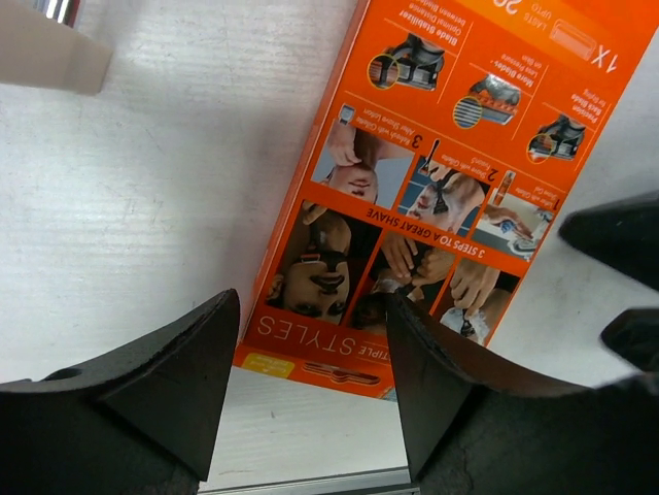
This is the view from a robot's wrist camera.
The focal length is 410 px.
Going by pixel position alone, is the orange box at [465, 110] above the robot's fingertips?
Yes.
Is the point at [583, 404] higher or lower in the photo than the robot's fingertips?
In the photo, the point at [583, 404] appears lower than the robot's fingertips.
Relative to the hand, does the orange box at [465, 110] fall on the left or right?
It's right for the orange box.
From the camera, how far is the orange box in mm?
132 mm or so.
